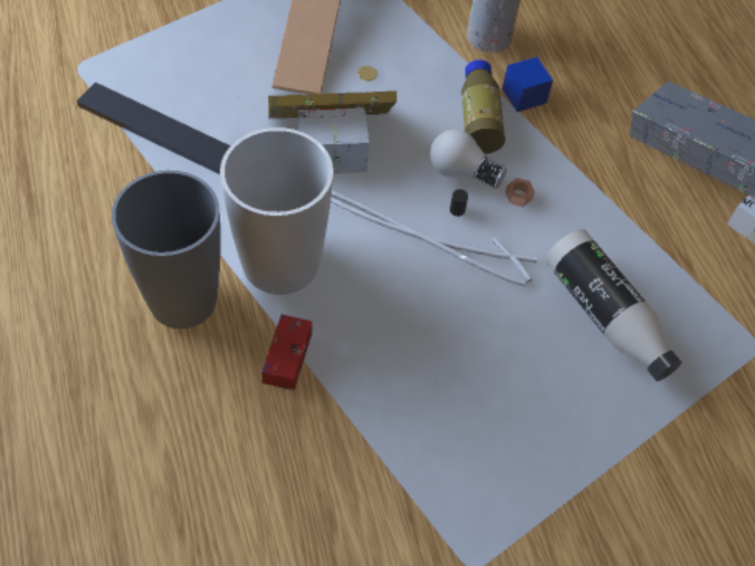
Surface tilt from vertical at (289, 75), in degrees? 75°
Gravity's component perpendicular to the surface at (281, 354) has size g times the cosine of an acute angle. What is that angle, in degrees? 0°
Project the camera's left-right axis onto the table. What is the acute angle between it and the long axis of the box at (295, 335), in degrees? 77°
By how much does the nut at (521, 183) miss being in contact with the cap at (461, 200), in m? 0.048 m
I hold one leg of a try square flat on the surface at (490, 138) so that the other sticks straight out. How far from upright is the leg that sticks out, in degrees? 90°
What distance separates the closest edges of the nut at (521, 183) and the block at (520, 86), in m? 0.105 m
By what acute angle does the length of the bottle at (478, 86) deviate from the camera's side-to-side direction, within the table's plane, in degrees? 89°
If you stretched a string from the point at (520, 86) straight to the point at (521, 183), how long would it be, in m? 0.119 m
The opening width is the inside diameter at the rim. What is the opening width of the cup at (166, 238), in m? 0.083 m
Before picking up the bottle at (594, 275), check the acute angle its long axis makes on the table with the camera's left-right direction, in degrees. 59°
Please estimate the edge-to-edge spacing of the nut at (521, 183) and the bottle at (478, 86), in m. 0.043 m
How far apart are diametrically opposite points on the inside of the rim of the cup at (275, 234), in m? 0.091 m
